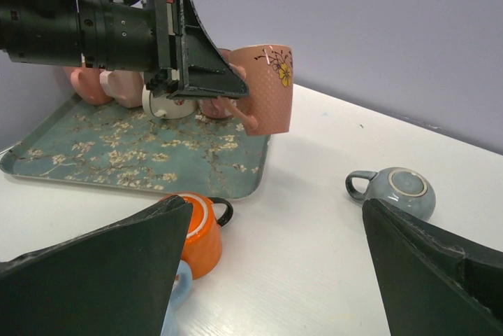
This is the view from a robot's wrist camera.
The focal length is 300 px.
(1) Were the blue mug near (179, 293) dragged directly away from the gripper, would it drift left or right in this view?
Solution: Left
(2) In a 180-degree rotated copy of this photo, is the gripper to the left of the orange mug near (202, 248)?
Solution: Yes
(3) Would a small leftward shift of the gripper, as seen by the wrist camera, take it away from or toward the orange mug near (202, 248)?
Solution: Toward
